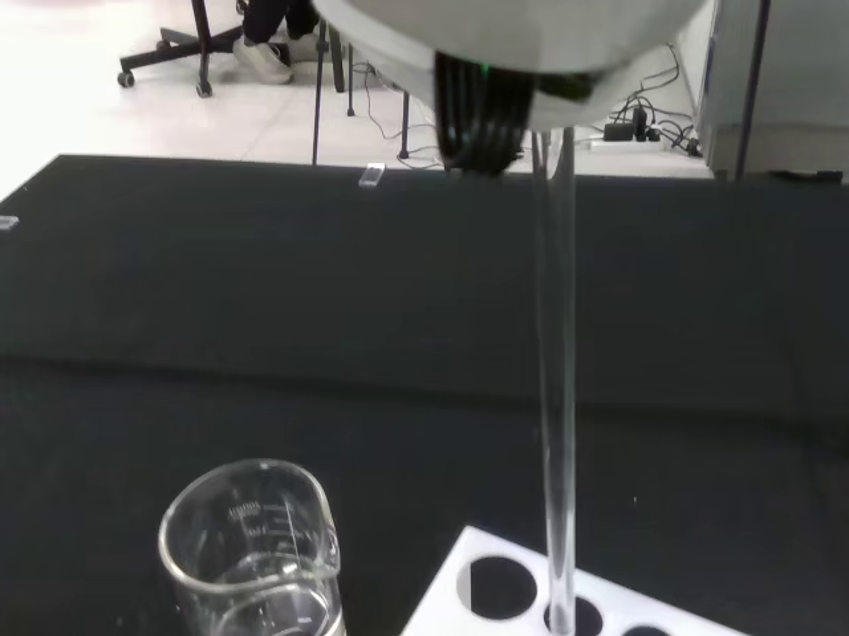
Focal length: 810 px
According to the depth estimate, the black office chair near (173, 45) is 330.1 centimeters from the camera.
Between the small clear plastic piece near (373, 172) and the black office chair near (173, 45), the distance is 284.6 centimeters.
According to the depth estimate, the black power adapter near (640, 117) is 258.0 centimeters from the camera.
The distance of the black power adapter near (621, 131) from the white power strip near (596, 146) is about 9.7 centimeters.
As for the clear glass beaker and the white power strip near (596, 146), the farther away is the white power strip.
